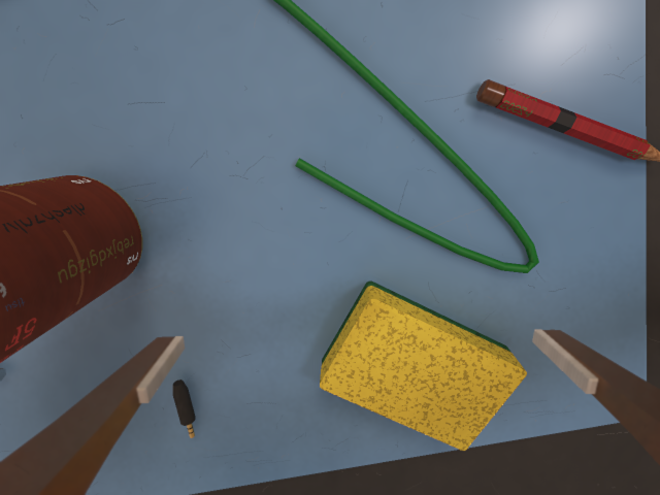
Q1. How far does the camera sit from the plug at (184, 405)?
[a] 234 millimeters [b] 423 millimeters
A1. [a] 234 millimeters

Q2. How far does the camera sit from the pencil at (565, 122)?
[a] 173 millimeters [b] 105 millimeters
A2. [a] 173 millimeters

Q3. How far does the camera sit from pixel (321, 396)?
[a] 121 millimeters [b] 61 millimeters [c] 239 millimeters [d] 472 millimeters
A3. [c] 239 millimeters

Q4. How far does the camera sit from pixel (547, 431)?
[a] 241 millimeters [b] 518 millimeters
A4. [a] 241 millimeters

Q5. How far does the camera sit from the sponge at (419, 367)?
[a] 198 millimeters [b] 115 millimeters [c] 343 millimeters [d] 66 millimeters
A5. [a] 198 millimeters

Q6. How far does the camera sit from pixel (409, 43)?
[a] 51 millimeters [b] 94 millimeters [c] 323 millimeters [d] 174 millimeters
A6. [d] 174 millimeters

